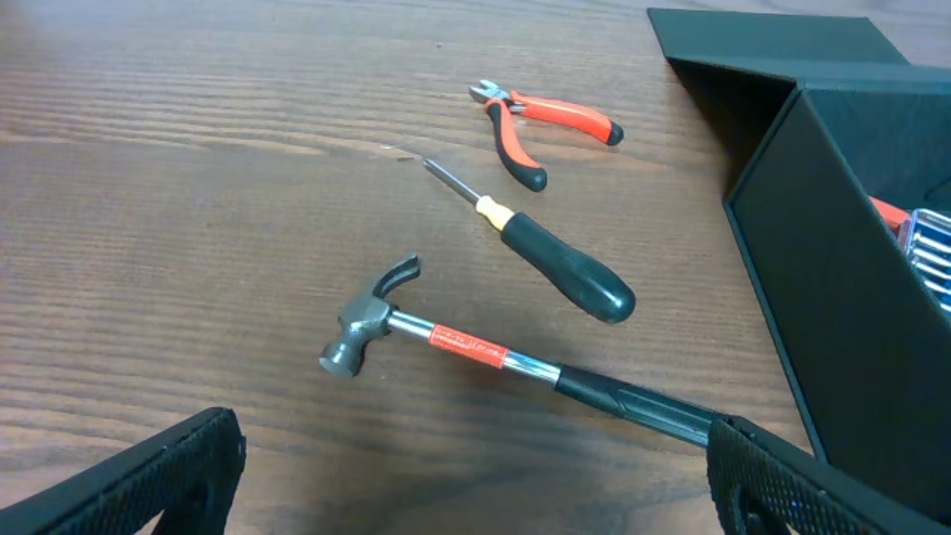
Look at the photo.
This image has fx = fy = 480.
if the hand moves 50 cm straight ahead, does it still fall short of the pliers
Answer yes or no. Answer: no
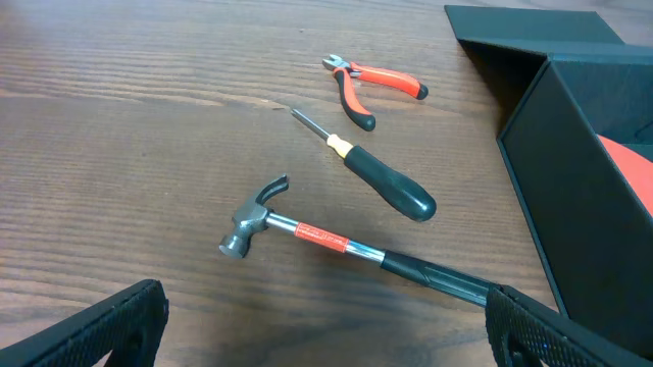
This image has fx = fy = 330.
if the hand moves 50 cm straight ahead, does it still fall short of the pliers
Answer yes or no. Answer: no
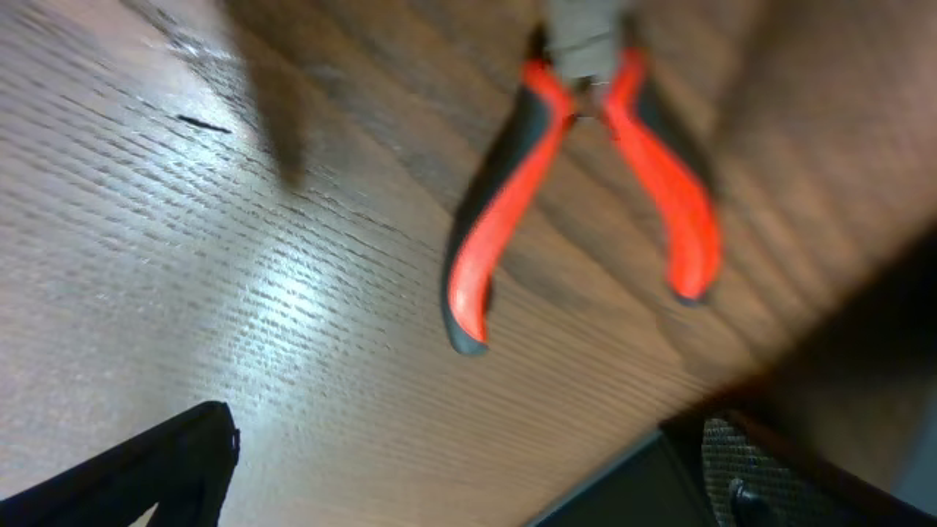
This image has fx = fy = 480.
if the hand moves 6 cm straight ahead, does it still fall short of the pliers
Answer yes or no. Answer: no
